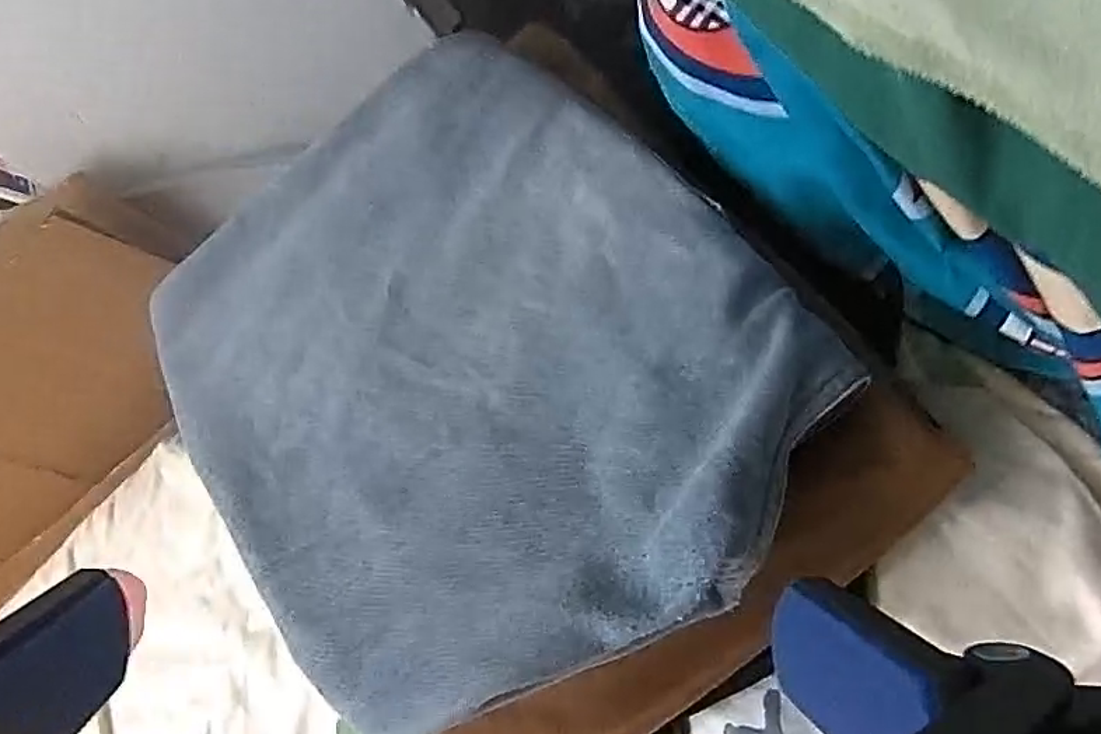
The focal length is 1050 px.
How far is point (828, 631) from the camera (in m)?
0.116
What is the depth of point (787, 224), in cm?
45.2
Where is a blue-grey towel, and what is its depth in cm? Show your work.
Pixel: (492, 397)
Opposite edges: (266, 601), (712, 208)
Span in the image = √((712 - 266)² + (601 - 208)²) = 594 px
True span ≈ 25.4 cm
Distance from the camera = focal length × true span / span in the image = 1050 × 25.4 / 594 = 44.9 cm
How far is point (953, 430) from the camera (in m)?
0.441
